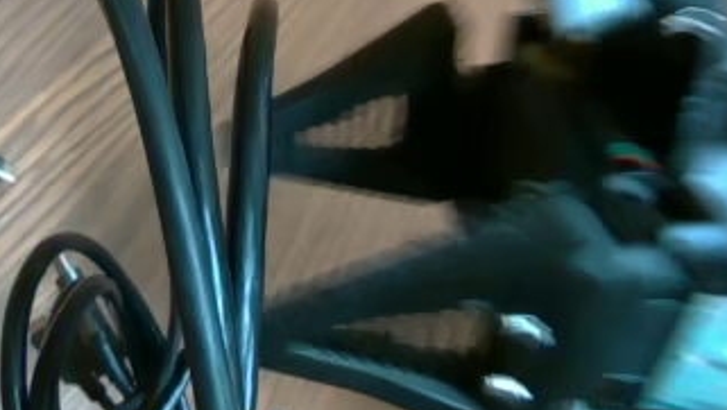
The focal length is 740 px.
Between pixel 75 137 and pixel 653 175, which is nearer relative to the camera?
pixel 653 175

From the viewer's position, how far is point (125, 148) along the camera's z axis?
1.246 feet

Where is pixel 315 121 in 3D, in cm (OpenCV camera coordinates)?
(-1.5, -2.5, 22.4)

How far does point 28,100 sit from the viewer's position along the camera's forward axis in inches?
13.60

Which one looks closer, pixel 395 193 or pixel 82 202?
pixel 395 193

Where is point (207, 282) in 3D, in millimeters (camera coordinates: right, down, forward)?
(-20, 10, 90)

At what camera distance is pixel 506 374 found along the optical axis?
0.562 feet

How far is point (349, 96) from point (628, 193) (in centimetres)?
8.7

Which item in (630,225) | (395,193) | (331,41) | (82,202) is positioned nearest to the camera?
(630,225)

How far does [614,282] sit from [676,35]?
5.8 cm

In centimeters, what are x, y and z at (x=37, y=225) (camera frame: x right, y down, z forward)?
(-15.9, 1.0, 33.9)

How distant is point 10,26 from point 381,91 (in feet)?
0.735

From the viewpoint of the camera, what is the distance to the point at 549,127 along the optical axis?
0.178 m

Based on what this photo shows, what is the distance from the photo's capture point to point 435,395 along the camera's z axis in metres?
0.174

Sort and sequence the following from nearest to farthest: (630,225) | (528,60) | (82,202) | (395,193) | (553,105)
1. (630,225)
2. (553,105)
3. (528,60)
4. (395,193)
5. (82,202)

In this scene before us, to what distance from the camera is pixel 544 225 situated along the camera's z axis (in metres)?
0.156

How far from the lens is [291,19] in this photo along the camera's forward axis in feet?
1.568

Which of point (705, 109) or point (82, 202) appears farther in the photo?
point (82, 202)

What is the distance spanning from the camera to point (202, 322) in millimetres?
90

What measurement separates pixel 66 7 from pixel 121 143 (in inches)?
3.01

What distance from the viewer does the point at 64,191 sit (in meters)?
0.352

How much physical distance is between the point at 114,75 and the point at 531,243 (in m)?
0.293

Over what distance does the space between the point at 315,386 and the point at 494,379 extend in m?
0.287
